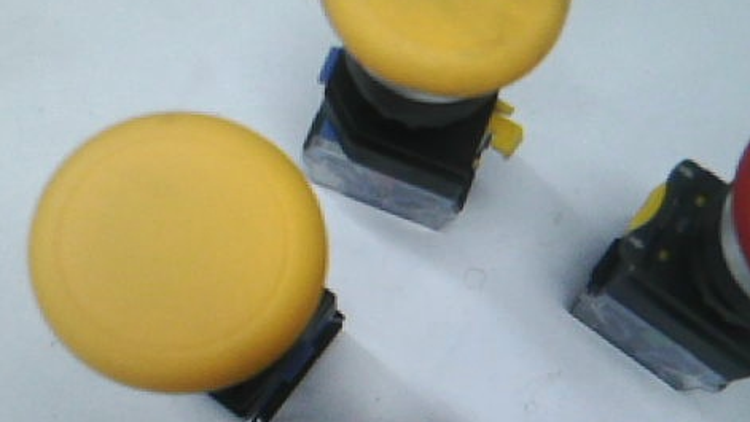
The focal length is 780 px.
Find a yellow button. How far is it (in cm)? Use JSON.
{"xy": [182, 252], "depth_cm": 10.0}
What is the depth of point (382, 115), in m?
0.144
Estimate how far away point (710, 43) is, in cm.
20.3
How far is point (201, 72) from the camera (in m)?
0.184
